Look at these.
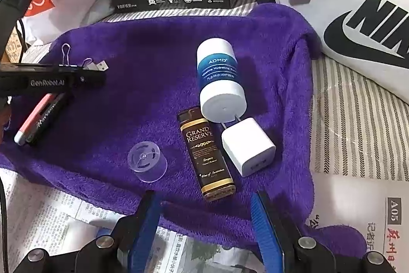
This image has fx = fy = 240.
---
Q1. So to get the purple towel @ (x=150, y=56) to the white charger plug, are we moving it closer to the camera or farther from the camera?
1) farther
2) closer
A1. 2

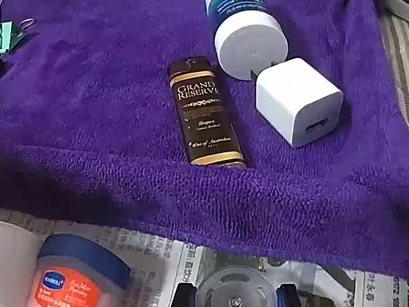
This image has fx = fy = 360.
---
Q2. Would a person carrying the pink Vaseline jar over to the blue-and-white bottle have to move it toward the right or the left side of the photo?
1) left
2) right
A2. 2

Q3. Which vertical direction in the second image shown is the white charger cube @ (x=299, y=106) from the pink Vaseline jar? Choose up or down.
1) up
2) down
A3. 1

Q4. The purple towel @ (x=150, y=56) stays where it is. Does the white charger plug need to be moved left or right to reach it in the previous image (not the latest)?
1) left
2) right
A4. 1

